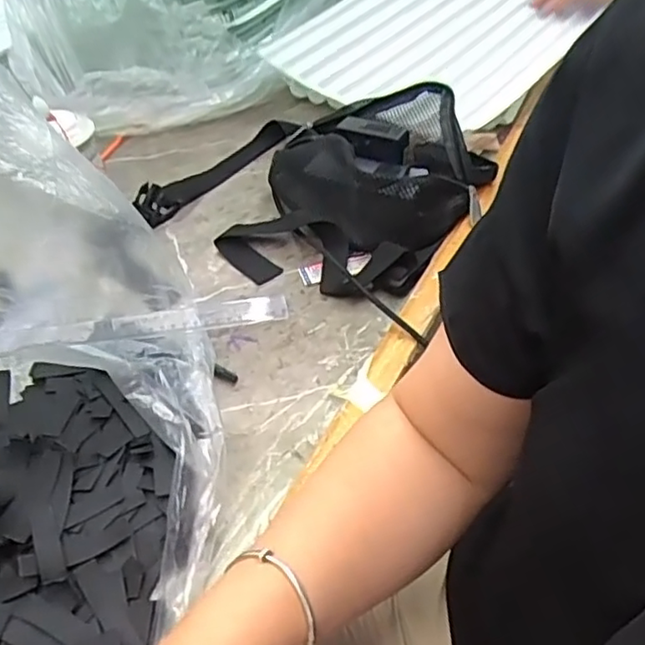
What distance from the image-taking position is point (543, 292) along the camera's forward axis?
251 mm

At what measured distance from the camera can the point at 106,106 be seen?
0.803 metres

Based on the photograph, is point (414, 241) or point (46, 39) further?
point (46, 39)

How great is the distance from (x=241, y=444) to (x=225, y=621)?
7.81 inches

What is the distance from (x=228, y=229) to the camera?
0.668 metres

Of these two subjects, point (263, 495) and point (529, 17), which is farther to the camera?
point (529, 17)

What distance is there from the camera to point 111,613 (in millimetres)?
388

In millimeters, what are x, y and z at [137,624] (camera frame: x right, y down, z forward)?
(-113, 184, 385)

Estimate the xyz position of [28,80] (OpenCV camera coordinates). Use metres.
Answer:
(-0.379, -0.312, 0.816)

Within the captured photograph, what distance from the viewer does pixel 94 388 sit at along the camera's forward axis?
0.514m

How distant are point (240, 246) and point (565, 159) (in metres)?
0.452

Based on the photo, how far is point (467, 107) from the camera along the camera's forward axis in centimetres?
82.9

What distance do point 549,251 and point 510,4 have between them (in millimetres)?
882

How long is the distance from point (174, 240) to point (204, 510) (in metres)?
0.346

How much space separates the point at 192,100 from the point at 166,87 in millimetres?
38

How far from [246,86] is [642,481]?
784mm

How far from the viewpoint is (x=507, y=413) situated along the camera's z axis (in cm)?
32.2

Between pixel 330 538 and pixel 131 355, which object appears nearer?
pixel 330 538

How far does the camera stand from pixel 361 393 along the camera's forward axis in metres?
0.497

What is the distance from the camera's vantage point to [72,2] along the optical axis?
76.5 centimetres

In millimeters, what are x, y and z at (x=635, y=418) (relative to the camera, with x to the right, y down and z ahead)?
(109, 33, 220)

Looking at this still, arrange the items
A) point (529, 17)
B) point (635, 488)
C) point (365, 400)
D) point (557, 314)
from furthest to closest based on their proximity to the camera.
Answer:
1. point (529, 17)
2. point (365, 400)
3. point (557, 314)
4. point (635, 488)

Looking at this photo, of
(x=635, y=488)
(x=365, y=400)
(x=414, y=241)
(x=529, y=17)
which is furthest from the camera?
(x=529, y=17)
